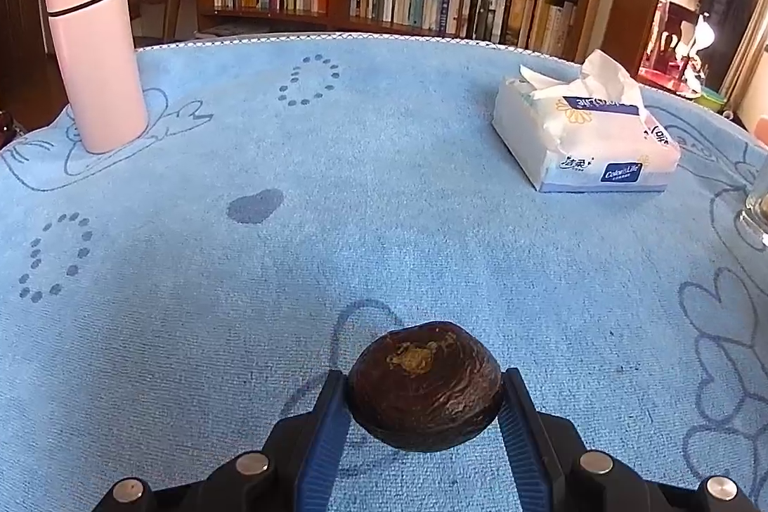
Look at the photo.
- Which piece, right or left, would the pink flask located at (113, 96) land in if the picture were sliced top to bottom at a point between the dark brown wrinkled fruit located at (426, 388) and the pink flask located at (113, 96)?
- left
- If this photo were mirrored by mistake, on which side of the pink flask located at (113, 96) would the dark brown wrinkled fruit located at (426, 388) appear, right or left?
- left
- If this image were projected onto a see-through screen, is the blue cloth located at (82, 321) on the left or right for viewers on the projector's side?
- left
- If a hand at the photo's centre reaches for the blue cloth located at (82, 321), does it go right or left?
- left
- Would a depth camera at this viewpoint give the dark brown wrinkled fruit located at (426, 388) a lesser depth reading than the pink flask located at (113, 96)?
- yes
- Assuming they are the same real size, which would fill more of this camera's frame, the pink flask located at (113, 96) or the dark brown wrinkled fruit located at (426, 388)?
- the dark brown wrinkled fruit
